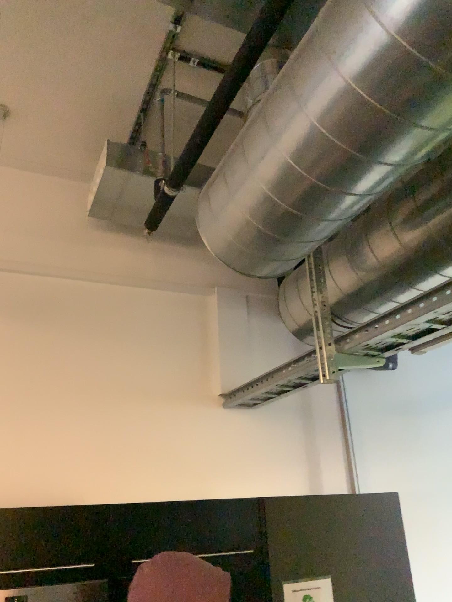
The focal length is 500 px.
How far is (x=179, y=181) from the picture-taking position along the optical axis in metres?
1.76

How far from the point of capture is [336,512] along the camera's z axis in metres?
2.04

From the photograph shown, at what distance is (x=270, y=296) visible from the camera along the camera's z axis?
3.05m

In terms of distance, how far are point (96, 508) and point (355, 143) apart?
141 cm

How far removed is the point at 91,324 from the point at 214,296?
0.71m

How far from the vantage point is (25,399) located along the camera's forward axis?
228 centimetres

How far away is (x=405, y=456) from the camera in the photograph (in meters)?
3.03

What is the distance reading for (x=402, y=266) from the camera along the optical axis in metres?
1.73

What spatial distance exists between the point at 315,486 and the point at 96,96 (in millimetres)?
2230

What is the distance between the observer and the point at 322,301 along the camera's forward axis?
2.05 meters

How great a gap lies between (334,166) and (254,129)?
0.85ft

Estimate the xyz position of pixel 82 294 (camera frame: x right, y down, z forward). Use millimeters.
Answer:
(-734, -4, 2590)

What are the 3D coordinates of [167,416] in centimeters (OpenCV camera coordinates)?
(-29, 61, 253)

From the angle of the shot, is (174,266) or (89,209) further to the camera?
(174,266)

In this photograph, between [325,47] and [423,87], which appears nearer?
[423,87]

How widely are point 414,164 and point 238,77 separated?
507mm

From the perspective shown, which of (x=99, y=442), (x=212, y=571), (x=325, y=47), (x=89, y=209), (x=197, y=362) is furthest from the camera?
(x=197, y=362)

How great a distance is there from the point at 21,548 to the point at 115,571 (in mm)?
312

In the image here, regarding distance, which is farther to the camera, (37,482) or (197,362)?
(197,362)

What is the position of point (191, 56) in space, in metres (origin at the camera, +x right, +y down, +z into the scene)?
(-0.14, -0.97, 2.05)

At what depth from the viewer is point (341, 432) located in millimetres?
2832

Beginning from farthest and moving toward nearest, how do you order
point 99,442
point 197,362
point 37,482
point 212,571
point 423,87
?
point 197,362
point 99,442
point 37,482
point 212,571
point 423,87

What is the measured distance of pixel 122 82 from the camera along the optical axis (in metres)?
2.16
